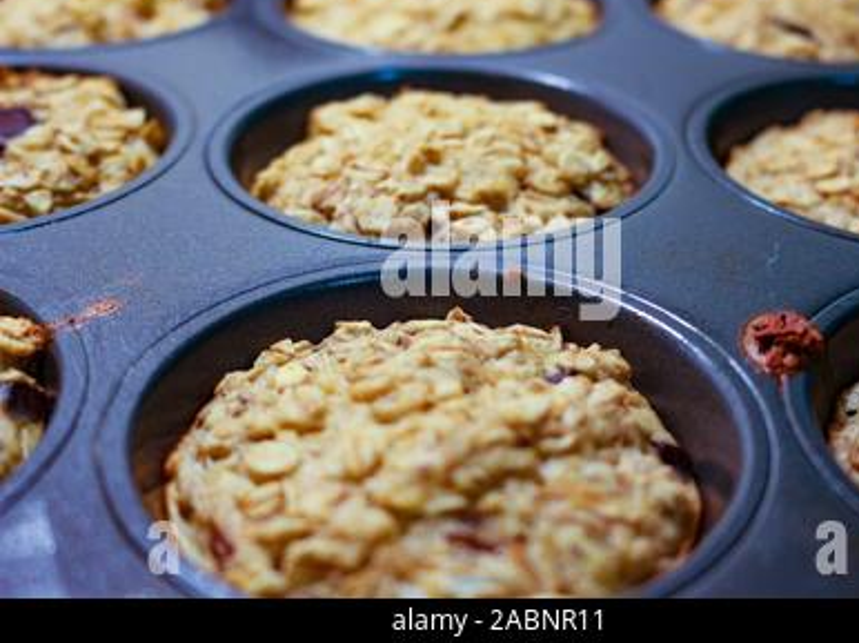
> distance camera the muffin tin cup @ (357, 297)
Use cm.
That's 21.6 centimetres.
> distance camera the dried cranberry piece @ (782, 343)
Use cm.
That's 20.0 centimetres.
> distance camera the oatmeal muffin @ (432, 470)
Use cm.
That's 18.4 centimetres.
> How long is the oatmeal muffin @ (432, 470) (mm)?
I'd say 56 millimetres.
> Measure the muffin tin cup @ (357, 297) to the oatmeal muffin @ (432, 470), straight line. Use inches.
roughly 1.5 inches
